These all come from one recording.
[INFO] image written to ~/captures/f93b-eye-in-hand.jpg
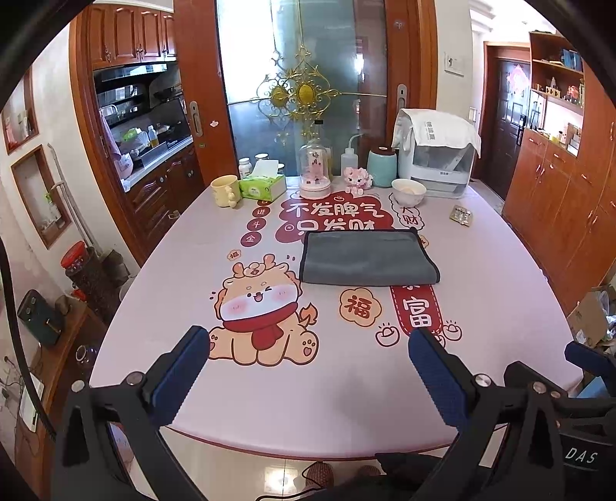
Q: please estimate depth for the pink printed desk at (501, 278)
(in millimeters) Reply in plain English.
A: Measured from the camera, the pink printed desk at (501, 278) is 448 millimeters away.
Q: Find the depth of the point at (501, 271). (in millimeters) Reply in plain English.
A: The range from the camera to the point at (501, 271) is 464 millimeters.
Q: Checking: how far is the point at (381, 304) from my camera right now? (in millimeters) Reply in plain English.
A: In this image, the depth of the point at (381, 304) is roughly 437 millimeters.
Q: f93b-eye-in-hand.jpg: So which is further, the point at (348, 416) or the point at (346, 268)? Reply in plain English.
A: Of the point at (348, 416) and the point at (346, 268), the more remote from the camera is the point at (346, 268).
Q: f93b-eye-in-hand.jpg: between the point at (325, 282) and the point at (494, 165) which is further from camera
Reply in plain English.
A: Between the point at (325, 282) and the point at (494, 165), the object deeper in the scene is the point at (494, 165).
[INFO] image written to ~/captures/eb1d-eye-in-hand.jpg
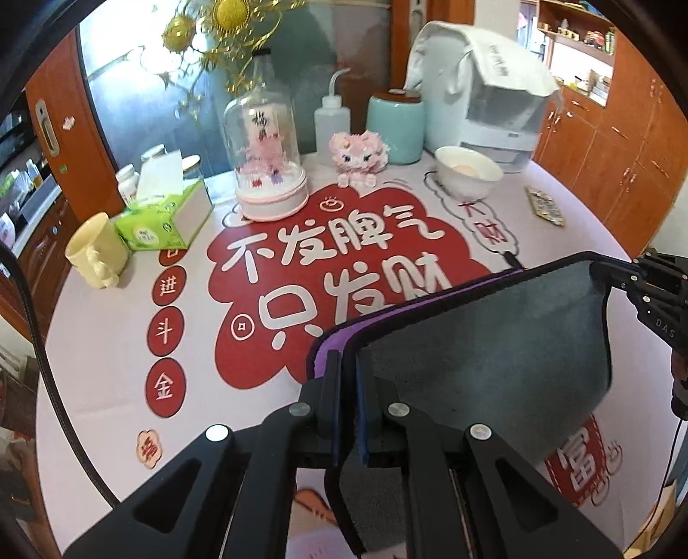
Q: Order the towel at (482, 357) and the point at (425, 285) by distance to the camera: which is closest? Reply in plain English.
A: Comparing how far the towel at (482, 357) and the point at (425, 285) are from the camera, the nearer is the towel at (482, 357).
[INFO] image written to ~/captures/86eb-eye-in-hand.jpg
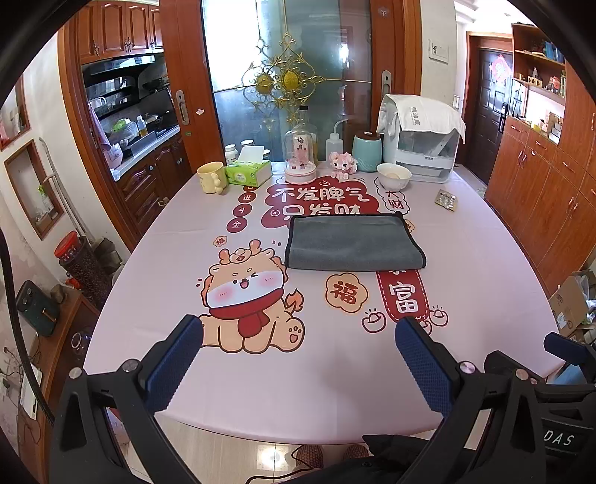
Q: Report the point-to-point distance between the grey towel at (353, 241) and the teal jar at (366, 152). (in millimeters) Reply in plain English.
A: The direct distance between the grey towel at (353, 241) and the teal jar at (366, 152) works out to 408 millimeters.
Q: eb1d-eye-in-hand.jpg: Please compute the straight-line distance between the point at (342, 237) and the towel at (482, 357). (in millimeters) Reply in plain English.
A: distance from the point at (342, 237) to the towel at (482, 357) is roughly 226 millimeters
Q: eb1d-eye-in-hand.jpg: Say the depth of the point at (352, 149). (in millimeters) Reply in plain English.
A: Along the camera's viewing axis, the point at (352, 149) is 355 millimeters out.
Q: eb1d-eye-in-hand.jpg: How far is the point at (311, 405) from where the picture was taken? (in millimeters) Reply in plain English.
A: The point at (311, 405) sits 84 millimeters from the camera.
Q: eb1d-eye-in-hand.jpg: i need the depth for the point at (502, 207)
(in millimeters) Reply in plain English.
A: The camera is separated from the point at (502, 207) by 379 millimeters.
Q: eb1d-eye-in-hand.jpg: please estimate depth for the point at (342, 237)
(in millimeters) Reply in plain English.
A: Looking through the camera, the point at (342, 237) is about 328 millimeters away.
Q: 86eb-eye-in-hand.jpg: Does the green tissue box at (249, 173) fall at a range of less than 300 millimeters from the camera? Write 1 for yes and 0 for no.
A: 0
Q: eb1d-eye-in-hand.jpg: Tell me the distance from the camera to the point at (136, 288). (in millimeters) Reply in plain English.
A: The z-distance from the camera to the point at (136, 288) is 286 millimeters.
